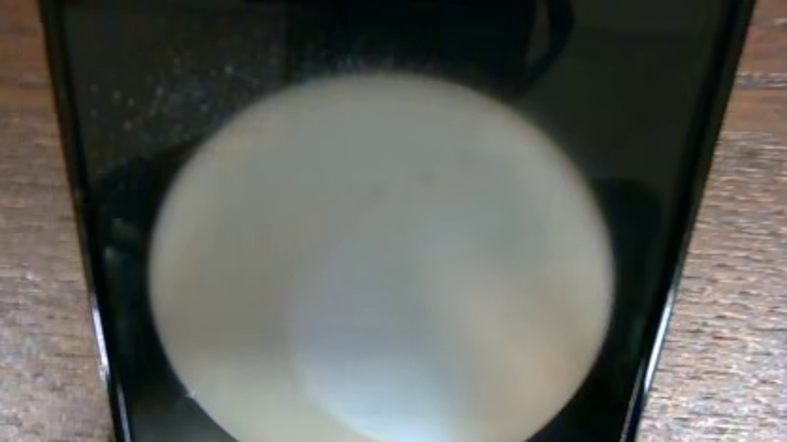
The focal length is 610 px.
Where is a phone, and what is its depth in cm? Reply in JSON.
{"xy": [588, 23], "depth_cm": 6.3}
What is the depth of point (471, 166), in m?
0.067
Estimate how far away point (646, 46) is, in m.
0.065
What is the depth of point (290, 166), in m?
0.066
